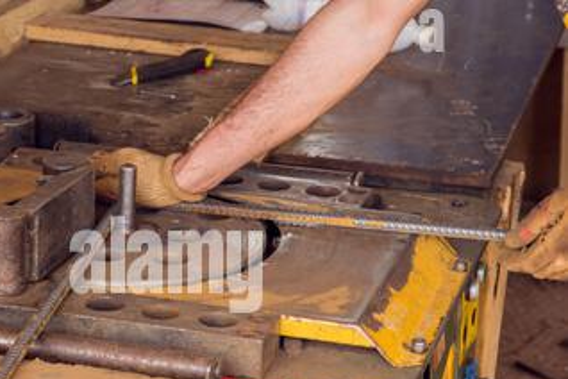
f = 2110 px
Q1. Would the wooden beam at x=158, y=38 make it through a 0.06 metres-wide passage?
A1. yep

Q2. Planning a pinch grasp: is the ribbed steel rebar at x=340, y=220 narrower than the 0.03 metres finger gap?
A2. yep

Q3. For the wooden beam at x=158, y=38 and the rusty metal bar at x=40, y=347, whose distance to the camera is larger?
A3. the wooden beam

